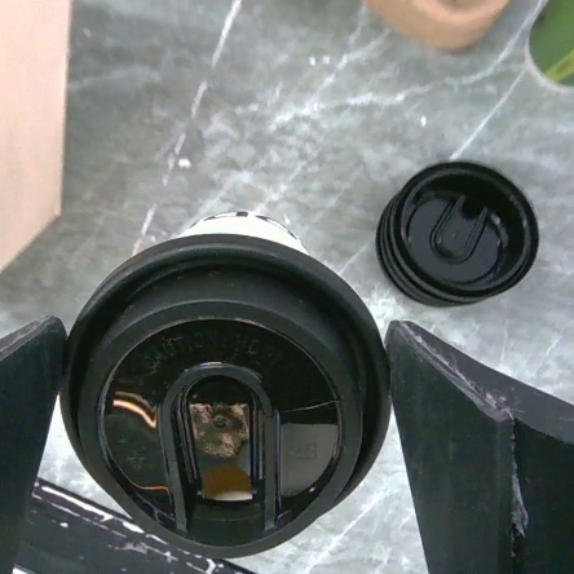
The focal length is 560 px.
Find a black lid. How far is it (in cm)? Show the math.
Position in the image: (458, 234)
Edge pixels: (403, 291), (511, 184)
Span in the image = √((511 - 403)² + (291 - 184)²) = 152 px
Physical span ≈ 9.5 cm
Depth = focal length × physical span / span in the image = 560 × 9.5 / 152 = 35.0 cm
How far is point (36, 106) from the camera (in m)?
0.334
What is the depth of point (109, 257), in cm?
41.6
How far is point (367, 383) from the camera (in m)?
0.137
